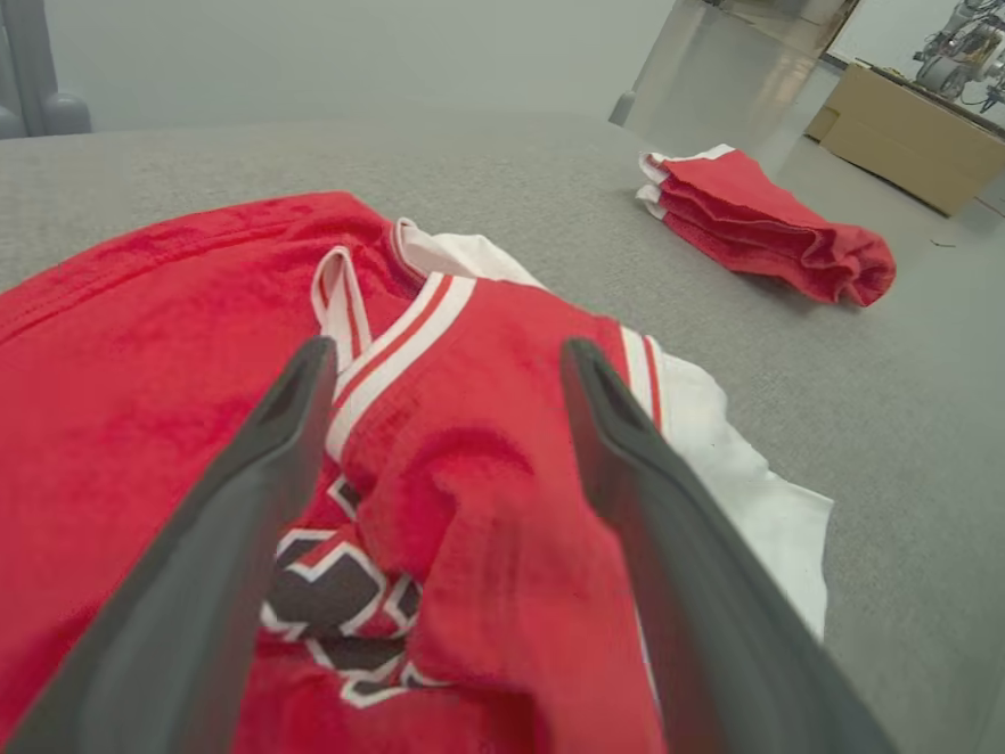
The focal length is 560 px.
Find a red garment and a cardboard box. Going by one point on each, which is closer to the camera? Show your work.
Red garment: at (734, 214), depth: about 36.0 cm
Cardboard box: at (891, 129), depth: about 201.7 cm
Depths: 36.0 < 201.7
Closer: red garment
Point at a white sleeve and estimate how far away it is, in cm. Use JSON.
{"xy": [774, 510], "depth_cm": 22.9}
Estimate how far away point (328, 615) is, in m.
0.135
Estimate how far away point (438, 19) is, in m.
0.745
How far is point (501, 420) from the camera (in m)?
0.142
